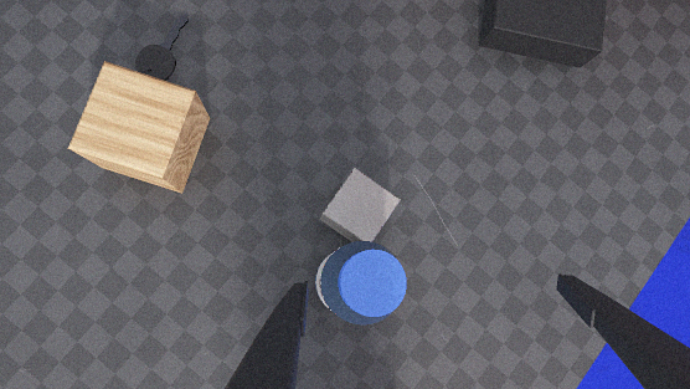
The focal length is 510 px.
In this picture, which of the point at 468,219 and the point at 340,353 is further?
the point at 468,219

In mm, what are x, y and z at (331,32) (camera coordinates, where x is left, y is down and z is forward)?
(10, -117, 369)

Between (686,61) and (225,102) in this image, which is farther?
(686,61)

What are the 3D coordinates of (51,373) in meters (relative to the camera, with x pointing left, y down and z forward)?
(0.183, 0.111, 0.313)

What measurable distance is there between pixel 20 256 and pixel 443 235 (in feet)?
0.914

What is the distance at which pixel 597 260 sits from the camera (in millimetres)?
360

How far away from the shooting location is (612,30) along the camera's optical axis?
1.286 feet

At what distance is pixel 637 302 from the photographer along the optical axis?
131.8cm

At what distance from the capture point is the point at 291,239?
341 mm

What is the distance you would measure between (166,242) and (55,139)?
102 millimetres

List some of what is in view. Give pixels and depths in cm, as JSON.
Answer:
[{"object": "box", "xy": [545, 18], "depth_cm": 35.5}, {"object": "cube", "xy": [142, 127], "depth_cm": 28.9}, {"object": "key", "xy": [160, 54], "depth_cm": 35.0}, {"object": "bottle", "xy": [361, 282], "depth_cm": 22.6}, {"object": "block", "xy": [359, 208], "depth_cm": 31.3}]

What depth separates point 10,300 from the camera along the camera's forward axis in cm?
31.7

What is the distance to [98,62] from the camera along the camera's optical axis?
34.8 centimetres

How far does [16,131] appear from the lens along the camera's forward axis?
1.099 feet

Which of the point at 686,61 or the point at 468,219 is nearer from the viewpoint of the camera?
the point at 468,219

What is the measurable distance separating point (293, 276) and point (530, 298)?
165 millimetres

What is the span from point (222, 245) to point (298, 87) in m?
0.122

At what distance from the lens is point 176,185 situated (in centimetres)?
31.9
